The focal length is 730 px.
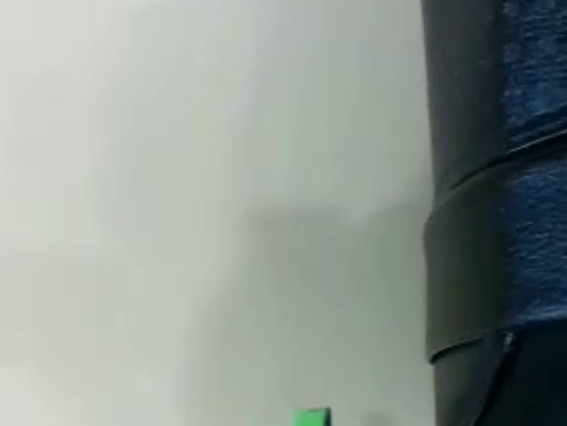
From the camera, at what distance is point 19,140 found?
0.597ft

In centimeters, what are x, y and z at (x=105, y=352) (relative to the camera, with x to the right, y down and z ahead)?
(-5.2, 3.9, 20.6)

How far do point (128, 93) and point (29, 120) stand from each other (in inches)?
1.11

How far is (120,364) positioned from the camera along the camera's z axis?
0.208 metres

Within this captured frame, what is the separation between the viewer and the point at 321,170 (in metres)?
0.176

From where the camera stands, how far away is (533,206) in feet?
0.290

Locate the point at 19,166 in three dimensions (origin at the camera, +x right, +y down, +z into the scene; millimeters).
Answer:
(-70, -12, 185)

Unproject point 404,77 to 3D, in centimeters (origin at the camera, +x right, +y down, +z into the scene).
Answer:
(2.7, -3.1, 16.4)

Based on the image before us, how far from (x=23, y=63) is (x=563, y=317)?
0.142 m

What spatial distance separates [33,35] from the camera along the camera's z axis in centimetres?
17.0

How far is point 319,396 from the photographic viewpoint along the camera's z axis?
204mm

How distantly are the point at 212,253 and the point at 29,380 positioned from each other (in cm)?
7.8

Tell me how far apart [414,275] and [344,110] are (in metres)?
0.047

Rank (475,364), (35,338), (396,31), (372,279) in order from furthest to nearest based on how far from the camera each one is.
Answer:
(35,338)
(372,279)
(396,31)
(475,364)

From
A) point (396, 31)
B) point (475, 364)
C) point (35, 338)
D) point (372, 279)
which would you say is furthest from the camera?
point (35, 338)

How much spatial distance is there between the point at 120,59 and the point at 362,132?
0.060 metres

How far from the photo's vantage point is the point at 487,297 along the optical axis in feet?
0.306

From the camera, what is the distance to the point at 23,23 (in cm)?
16.9

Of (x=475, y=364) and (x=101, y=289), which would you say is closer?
(x=475, y=364)

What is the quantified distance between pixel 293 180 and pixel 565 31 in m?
0.097

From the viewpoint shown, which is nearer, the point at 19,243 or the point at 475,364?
the point at 475,364

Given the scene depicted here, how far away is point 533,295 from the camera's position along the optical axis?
0.086 metres
